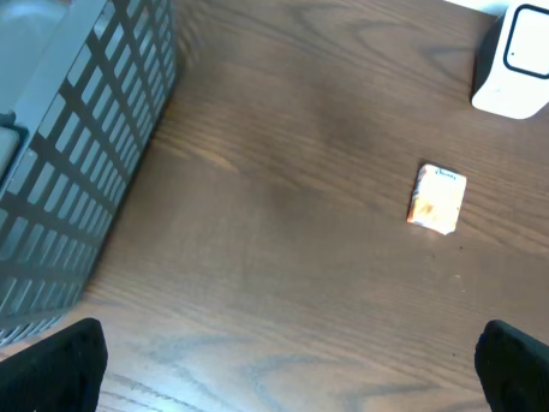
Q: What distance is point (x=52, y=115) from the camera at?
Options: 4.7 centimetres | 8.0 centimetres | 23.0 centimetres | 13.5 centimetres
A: 23.0 centimetres
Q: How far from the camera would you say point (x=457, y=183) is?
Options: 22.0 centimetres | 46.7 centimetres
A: 46.7 centimetres
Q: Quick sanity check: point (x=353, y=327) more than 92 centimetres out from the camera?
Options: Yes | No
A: No
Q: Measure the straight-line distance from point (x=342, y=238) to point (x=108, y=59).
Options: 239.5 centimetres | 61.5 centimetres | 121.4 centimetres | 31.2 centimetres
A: 31.2 centimetres
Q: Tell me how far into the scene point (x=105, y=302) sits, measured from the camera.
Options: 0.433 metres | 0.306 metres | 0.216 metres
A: 0.433 metres
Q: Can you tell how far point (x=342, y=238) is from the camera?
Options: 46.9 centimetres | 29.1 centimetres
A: 46.9 centimetres
